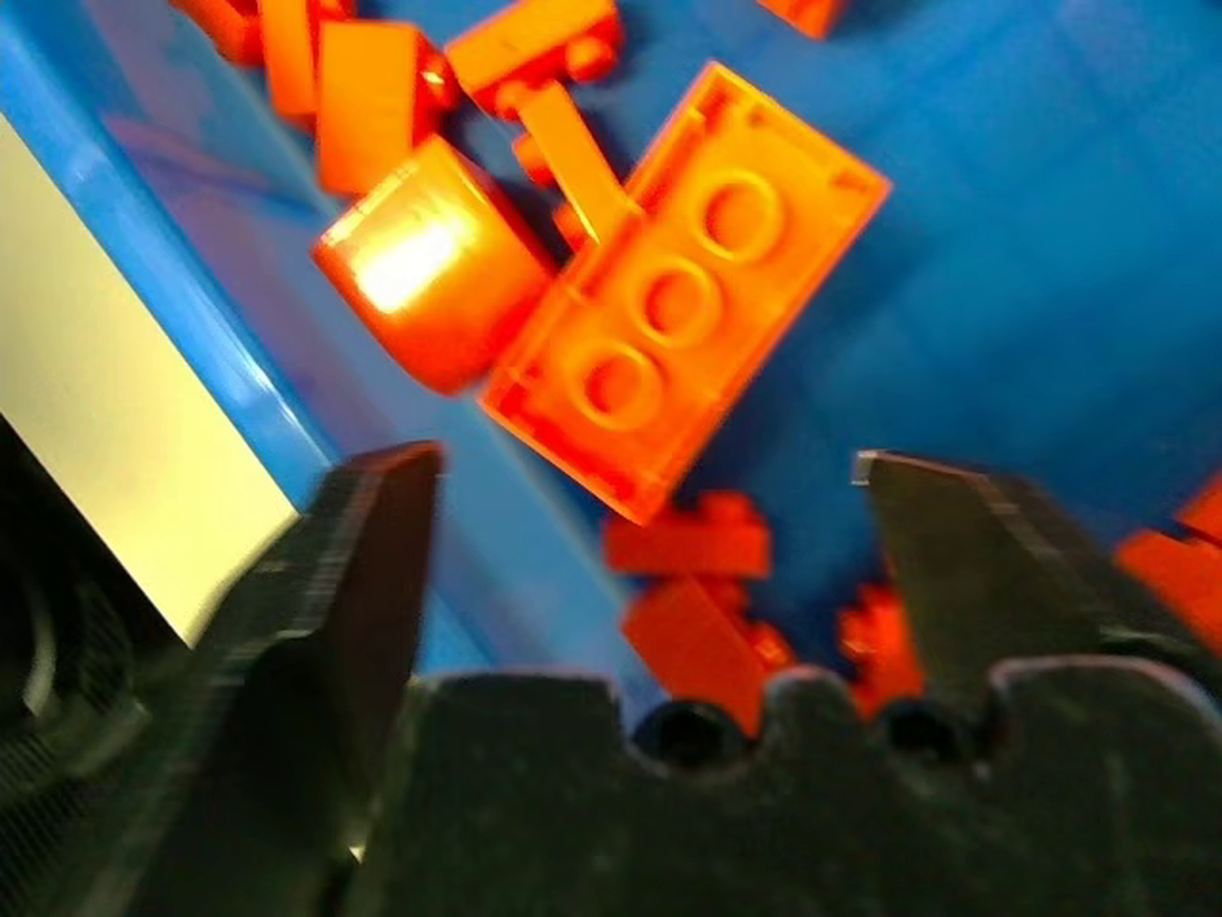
The large studded block: how wide? Answer: About 0.030 m.
Could you tell me how long the large studded block is in the real world? Answer: About 0.059 m.
